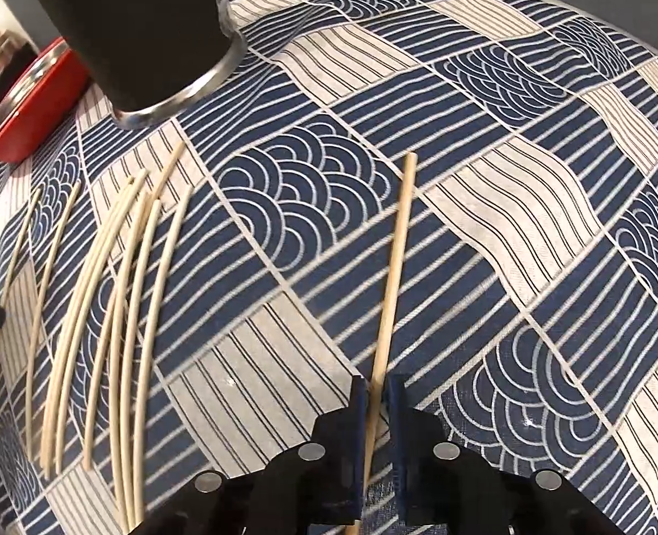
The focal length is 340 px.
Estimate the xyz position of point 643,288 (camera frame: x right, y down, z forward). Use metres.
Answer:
(0.165, 0.005, 0.119)

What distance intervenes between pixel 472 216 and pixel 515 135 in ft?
0.216

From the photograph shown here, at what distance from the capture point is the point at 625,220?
0.133 m

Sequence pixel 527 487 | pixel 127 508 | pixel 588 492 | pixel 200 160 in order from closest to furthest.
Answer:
pixel 527 487 → pixel 588 492 → pixel 127 508 → pixel 200 160

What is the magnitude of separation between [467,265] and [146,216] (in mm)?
166

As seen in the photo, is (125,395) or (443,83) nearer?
(125,395)

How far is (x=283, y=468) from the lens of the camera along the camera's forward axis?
2.71 inches

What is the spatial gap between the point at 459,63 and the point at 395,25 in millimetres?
63

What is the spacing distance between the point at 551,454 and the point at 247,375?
13.7 centimetres

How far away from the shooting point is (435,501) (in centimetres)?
5.9

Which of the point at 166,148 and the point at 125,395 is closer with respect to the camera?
the point at 125,395

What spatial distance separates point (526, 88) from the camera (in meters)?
0.170

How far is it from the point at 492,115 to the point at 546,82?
6.9 centimetres

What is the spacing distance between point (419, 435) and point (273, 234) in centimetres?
10.6

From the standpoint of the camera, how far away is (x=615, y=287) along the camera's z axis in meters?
0.122

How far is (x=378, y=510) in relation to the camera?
107 mm

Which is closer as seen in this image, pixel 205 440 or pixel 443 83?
pixel 205 440

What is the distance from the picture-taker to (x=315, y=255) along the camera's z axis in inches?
5.75

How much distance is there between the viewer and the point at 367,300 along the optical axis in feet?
0.448

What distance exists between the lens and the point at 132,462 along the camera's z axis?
12.5 cm

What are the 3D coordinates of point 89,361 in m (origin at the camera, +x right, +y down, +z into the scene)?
(-0.136, 0.046, 0.146)

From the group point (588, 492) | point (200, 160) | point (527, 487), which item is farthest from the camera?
point (200, 160)

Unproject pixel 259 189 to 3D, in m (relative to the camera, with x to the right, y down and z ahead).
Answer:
(-0.035, -0.039, 0.162)
